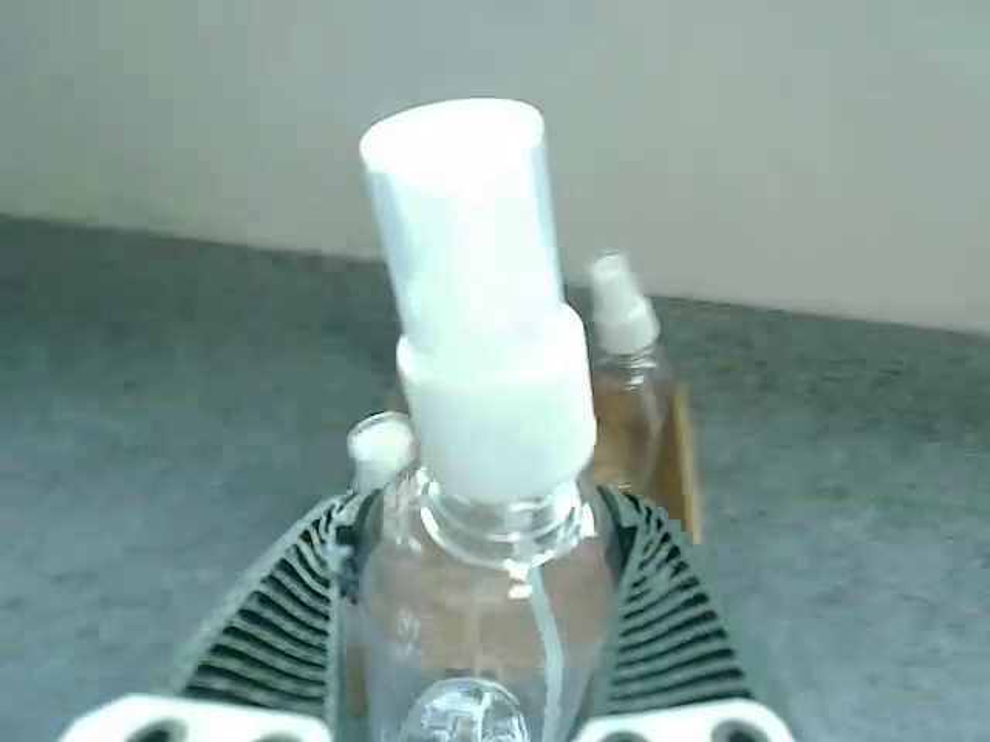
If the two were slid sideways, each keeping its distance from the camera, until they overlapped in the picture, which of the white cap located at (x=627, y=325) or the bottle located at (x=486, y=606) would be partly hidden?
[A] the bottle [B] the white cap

[B]

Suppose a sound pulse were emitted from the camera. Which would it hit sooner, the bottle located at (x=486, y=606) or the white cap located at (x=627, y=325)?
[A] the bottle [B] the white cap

[A]

